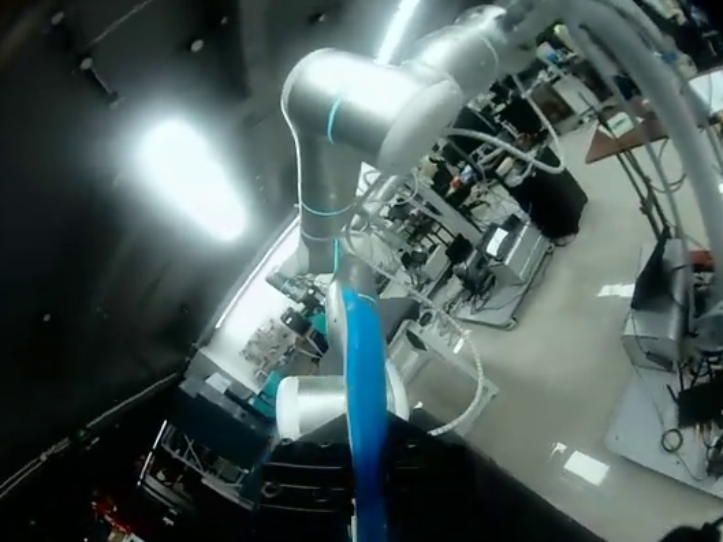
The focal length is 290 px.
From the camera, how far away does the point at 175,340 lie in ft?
10.825

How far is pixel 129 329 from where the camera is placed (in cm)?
220.7

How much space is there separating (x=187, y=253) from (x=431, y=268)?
2.548 meters

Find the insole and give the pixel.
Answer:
[365, 430]

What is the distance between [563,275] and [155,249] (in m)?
3.099

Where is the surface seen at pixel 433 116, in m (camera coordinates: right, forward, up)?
(0.071, 0.256, 0.158)

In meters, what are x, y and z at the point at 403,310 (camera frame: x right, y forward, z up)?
(0.189, 1.271, -0.176)

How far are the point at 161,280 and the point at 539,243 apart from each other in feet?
10.817

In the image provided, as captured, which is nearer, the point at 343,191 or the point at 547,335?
the point at 343,191

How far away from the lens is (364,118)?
25.5 cm

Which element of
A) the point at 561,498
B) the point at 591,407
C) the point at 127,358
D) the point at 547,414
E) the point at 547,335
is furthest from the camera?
the point at 127,358

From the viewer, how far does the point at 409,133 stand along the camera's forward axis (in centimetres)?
25.7

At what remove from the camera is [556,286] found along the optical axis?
4.469 feet

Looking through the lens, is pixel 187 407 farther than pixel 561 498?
Yes

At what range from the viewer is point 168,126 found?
1173mm

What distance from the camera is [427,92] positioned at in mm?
242

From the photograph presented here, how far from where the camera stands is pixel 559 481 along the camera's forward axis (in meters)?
0.608

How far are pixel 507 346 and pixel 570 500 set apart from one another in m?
0.972
